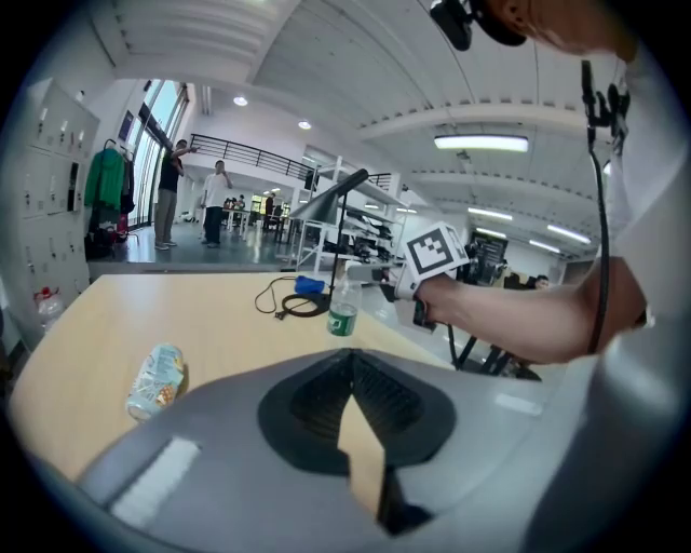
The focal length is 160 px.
Prompt: checking depth order, point (370, 297) or point (400, 170) nearer the camera?
Response: point (370, 297)

Prompt: Need depth of point (356, 122) from the camera. [centimeters] Digits only.
Response: 210

Prompt: Give me the depth of point (401, 131). [centimeters] Digits only.
Response: 183

